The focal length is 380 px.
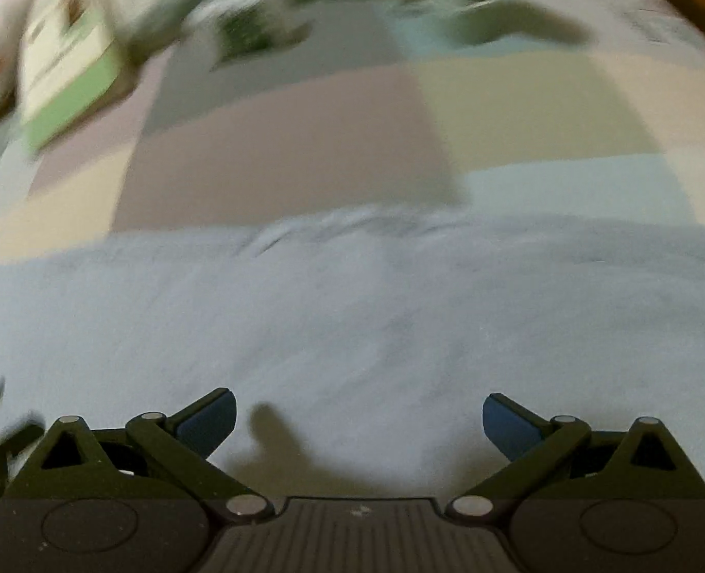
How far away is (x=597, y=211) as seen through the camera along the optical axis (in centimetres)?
17.5

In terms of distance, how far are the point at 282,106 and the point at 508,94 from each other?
6.19 inches

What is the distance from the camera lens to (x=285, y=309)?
0.561 ft

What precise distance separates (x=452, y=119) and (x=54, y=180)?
36.2cm

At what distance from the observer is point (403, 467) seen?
13.6cm

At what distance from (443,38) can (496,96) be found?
3.28 inches

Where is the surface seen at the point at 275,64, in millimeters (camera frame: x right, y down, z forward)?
(-65, -186, 278)

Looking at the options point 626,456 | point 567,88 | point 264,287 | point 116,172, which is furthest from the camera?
point 116,172

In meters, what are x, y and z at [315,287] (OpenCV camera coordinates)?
(-0.016, 0.001, 0.172)

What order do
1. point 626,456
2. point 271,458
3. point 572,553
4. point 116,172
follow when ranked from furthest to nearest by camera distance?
point 116,172, point 271,458, point 626,456, point 572,553

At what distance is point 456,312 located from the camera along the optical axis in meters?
0.158

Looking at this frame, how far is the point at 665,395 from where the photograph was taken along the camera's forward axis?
0.410 feet

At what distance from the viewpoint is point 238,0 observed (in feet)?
0.789

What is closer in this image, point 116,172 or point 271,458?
point 271,458

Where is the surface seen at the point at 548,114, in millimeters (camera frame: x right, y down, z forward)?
(129, -116, 212)

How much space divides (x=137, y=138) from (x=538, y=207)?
0.305 meters

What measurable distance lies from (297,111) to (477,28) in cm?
17.3

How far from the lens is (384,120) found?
0.226m

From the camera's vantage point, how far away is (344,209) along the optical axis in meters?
0.198

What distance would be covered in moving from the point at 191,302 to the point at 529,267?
166 mm

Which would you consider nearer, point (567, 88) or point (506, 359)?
point (506, 359)

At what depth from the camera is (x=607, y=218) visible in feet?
0.565
